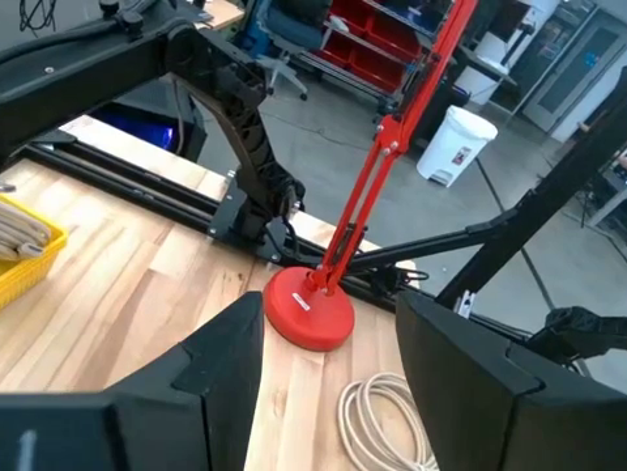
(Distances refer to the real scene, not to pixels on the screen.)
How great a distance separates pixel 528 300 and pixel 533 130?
12.262ft

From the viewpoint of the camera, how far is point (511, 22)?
147.63 inches

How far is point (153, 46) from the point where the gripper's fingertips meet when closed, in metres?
0.286

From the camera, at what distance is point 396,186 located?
3418 mm

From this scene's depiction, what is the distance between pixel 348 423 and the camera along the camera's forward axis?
536 millimetres

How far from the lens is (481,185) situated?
4.355m

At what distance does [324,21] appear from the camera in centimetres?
393.6

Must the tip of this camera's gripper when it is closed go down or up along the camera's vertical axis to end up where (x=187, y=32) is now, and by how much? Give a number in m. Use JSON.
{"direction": "up", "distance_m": 0.178}

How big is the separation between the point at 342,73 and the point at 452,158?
66.23 inches

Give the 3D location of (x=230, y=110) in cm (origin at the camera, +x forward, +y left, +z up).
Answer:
(40.3, 8.0, 12.0)

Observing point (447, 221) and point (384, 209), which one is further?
point (447, 221)

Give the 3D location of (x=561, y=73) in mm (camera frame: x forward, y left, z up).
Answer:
(5547, -3171, 2071)

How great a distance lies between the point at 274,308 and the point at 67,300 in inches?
10.57

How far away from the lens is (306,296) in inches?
25.58

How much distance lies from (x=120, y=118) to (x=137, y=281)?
34.45 inches

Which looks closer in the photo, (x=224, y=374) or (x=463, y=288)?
(x=224, y=374)

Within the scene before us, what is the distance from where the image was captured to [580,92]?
5.556 metres

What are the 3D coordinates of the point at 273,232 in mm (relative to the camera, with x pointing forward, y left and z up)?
(718, 69, 5)

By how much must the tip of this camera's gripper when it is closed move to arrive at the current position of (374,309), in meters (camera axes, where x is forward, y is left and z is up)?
(0.642, -0.101, -0.110)

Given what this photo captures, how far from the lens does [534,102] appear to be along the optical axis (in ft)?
18.899

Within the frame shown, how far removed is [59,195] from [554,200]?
717mm

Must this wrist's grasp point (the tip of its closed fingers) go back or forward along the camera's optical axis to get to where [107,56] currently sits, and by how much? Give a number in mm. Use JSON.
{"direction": "forward", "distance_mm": 174}

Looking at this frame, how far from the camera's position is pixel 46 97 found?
258mm

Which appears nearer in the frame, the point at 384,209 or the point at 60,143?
the point at 60,143

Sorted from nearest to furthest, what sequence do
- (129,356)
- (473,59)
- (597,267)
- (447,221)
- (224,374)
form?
1. (224,374)
2. (129,356)
3. (447,221)
4. (473,59)
5. (597,267)

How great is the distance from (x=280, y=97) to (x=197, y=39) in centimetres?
377.1

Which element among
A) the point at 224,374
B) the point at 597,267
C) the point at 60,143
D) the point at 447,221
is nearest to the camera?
the point at 224,374
